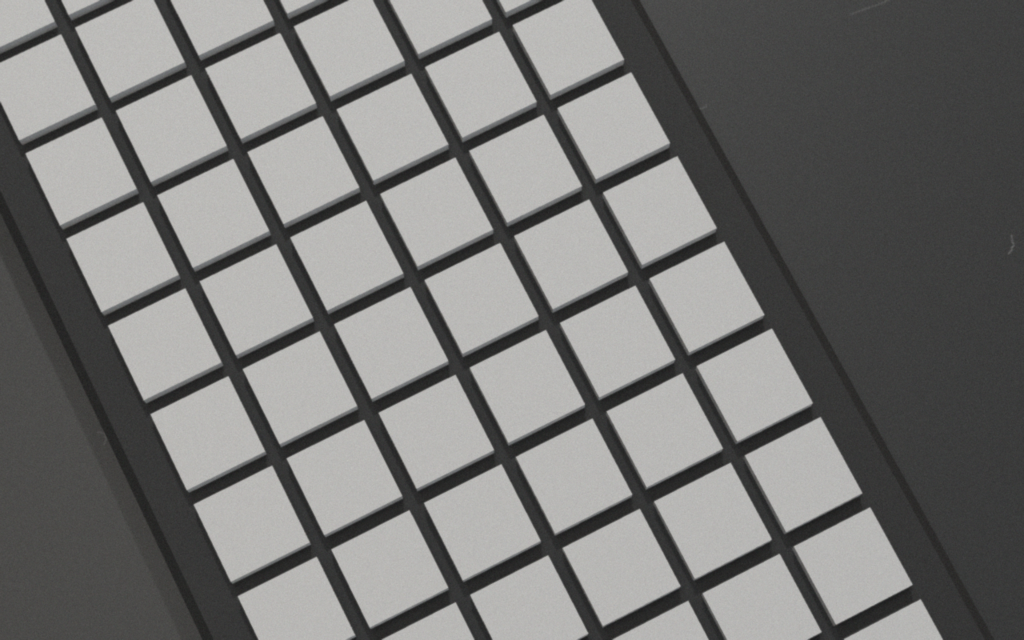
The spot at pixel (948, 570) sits 418 mm from the camera.
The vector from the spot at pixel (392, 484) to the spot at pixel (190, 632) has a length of 50 mm.
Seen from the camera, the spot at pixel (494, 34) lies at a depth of 438 mm.
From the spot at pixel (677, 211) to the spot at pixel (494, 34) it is 50 mm.
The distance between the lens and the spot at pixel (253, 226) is 429 mm.
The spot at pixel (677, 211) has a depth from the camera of 430 mm.
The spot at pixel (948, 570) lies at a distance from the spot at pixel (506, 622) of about 82 mm.
